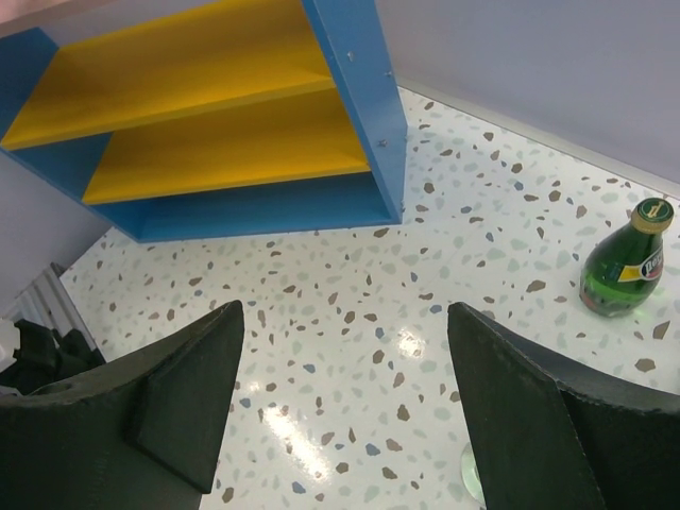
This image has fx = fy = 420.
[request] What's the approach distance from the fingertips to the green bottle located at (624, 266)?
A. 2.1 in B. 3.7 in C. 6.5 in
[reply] C. 6.5 in
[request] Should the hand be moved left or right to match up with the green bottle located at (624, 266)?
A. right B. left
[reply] A. right
